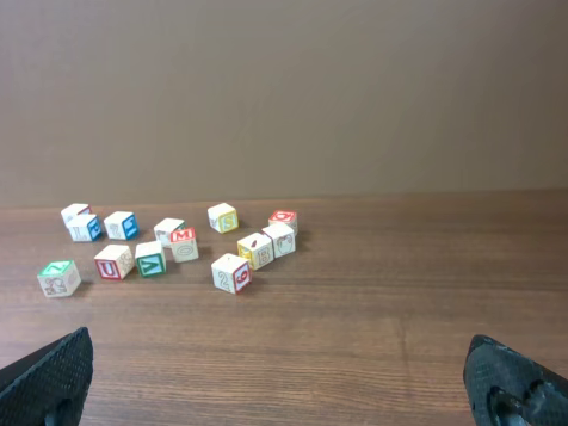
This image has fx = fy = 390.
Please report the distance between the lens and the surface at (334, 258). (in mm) 468mm
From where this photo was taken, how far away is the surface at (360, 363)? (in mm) 323mm
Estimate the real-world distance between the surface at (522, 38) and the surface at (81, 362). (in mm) 618mm
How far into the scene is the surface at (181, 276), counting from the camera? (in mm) 459mm
